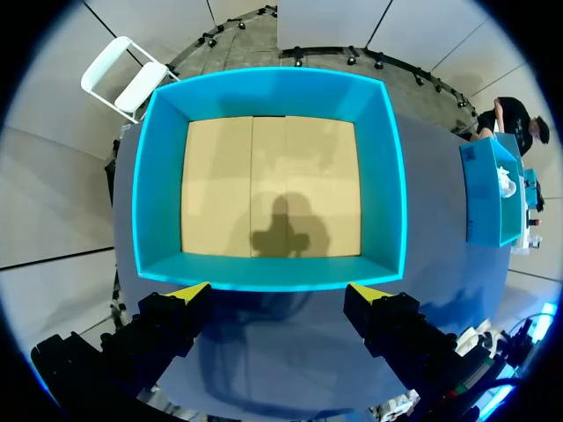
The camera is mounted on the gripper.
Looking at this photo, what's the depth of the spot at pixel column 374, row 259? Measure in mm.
~283 mm.

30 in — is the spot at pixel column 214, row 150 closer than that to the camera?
Yes.

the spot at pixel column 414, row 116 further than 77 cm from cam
Yes.

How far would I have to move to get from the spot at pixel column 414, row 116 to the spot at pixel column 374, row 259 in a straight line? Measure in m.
~1.617 m.

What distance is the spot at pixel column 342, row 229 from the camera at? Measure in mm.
~341 mm.

